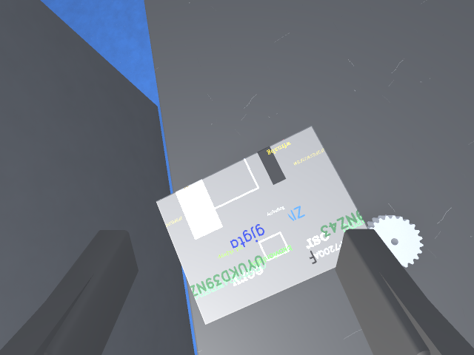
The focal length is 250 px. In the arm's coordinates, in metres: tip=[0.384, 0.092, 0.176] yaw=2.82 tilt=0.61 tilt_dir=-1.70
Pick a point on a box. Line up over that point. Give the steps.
Box: pixel (260, 224)
Going straight down, the gripper lands at: (254, 229)
Error right in the picture: about 0.004 m
Error up in the picture: about 0.003 m
Picture right, in the arm's axes = (cos(yaw), sin(yaw)) = (cos(2.82), sin(2.82)) = (-0.949, 0.316)
Picture up, in the arm's axes = (-sin(yaw), cos(yaw)) = (-0.316, -0.949)
Move = error right * picture right + error up * picture up = 0.004 * (-0.949, 0.316) + 0.003 * (-0.316, -0.949) = (-0.005, -0.002) m
Target = tip + move = (0.384, 0.092) + (-0.005, -0.002) = (0.379, 0.090) m
Distance to move = sqrt((-0.005)^2 + (-0.002)^2) = 0.005 m
Lined up already (within 0.02 m)? 0.005 < 0.02, so yes
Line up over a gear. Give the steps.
Gear: pixel (400, 237)
Going straight down, the gripper lands at: (254, 229)
Error right in the picture: about 0.130 m
Error up in the picture: about -0.011 m
Picture right, in the arm's axes = (cos(yaw), sin(yaw)) = (cos(2.82), sin(2.82)) = (-0.949, 0.316)
Picture up, in the arm's axes = (-sin(yaw), cos(yaw)) = (-0.316, -0.949)
Move = error right * picture right + error up * picture up = 0.130 * (-0.949, 0.316) + (-0.011) * (-0.316, -0.949) = (-0.120, 0.052) m
Target = tip + move = (0.384, 0.092) + (-0.120, 0.052) = (0.264, 0.144) m
Distance to move = sqrt((-0.120)^2 + 0.052^2) = 0.131 m
Lined up already (within 0.02 m)? 0.131 >= 0.02, so no
